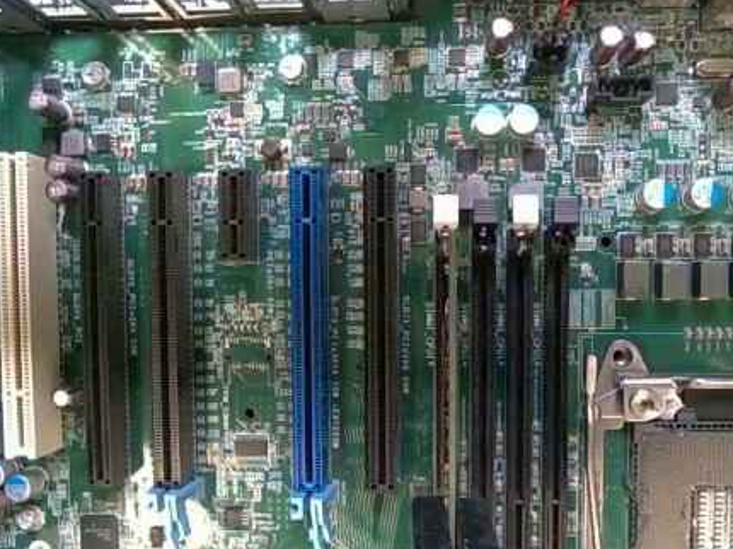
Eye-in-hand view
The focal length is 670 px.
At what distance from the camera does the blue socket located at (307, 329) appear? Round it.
19 cm
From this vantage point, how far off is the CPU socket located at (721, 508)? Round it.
18 cm
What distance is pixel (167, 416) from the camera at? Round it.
19 cm
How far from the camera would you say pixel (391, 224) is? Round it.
19 cm
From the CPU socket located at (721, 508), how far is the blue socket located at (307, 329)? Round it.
13 cm
